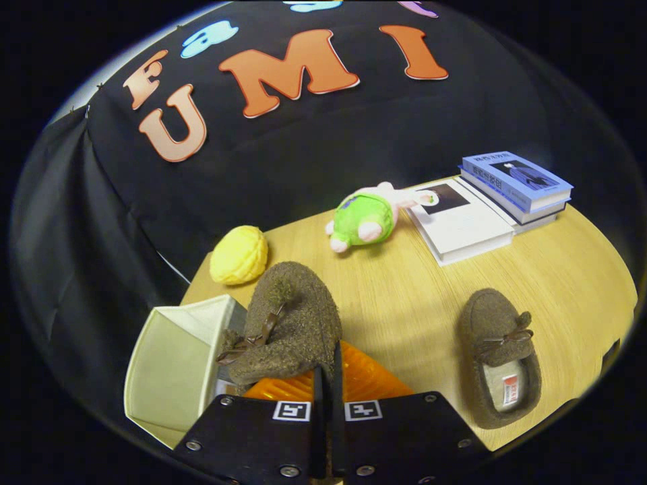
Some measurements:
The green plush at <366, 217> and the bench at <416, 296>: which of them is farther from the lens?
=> The green plush.
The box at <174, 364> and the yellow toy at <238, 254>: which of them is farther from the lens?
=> The yellow toy.
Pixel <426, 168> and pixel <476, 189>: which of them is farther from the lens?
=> Pixel <426, 168>.
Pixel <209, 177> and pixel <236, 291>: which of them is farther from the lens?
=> Pixel <209, 177>.
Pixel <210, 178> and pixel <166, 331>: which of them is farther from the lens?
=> Pixel <210, 178>.
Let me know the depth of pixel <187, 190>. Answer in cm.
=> 70.3 cm.
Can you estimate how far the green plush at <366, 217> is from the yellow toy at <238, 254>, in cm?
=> 29.1 cm.
